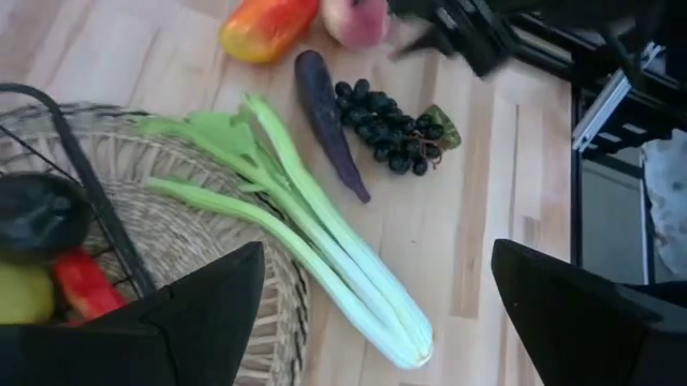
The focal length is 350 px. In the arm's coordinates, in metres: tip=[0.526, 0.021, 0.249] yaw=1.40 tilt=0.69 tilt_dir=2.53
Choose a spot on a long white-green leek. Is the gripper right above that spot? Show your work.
Long white-green leek: pixel (311, 232)
Spot straight below the gripper: (275, 279)
Gap right in the image ≈ 0.027 m
Gap up in the image ≈ 0.042 m
Image right, in the arm's axes = (cos(yaw), sin(yaw)) = (cos(1.40), sin(1.40)) = (0.170, 0.985)
Image up, in the arm's axes = (-sin(yaw), cos(yaw)) = (-0.985, 0.170)
Move = gap right × image right + gap up × image up = 0.027 × (0.170, 0.985) + 0.042 × (-0.985, 0.170) = (-0.037, 0.034) m
New position = tip + move = (0.526, 0.021) + (-0.037, 0.034) = (0.489, 0.055) m
Distance to move = √((-0.037)² + 0.034²) = 0.050 m
Lined up (within 0.02 m)? 0.050 ≥ 0.02, so no
